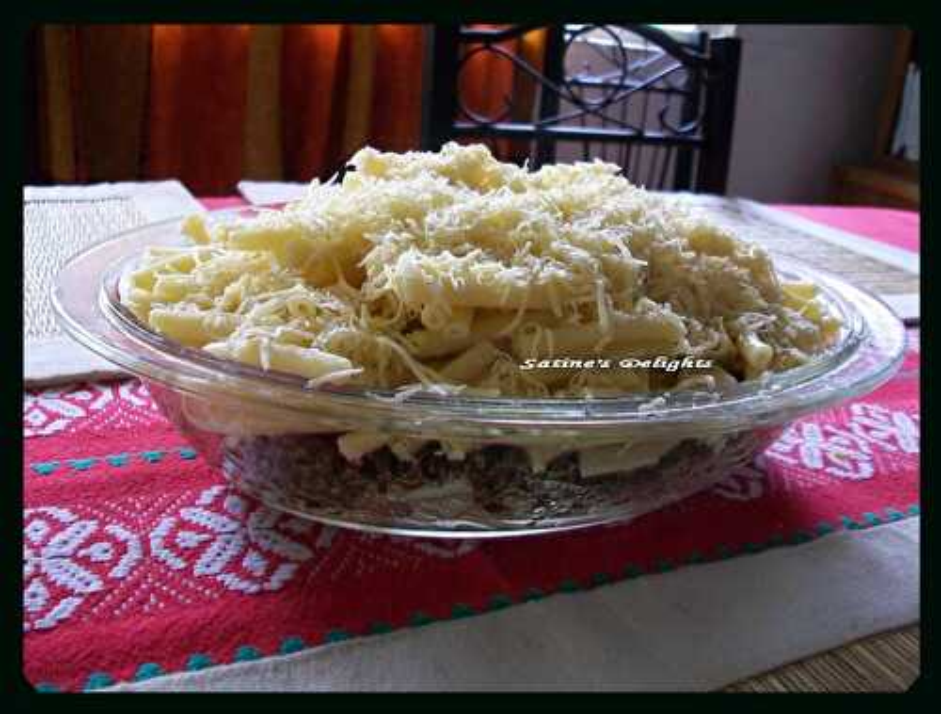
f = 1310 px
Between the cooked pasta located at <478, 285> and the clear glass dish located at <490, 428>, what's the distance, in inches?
About 2.7 inches apart.
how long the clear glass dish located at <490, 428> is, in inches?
It's 12.1 inches long.
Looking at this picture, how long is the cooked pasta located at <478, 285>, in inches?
I'd say 11.1 inches.
